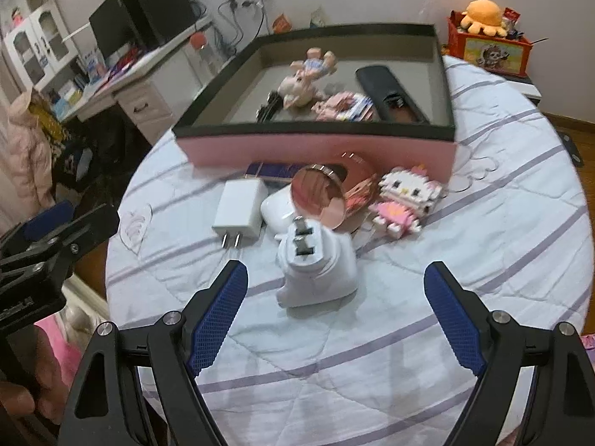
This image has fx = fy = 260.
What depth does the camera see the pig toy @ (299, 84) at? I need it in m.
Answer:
0.274 metres.
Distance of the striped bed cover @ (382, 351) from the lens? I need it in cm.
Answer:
14.3 centimetres.
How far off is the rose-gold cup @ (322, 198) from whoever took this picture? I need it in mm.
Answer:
176 millimetres.
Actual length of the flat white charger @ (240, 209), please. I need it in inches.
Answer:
2.5 inches.
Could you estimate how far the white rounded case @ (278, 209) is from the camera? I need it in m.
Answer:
0.205 metres.
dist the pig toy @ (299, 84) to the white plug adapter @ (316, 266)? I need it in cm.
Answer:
21.3 centimetres.
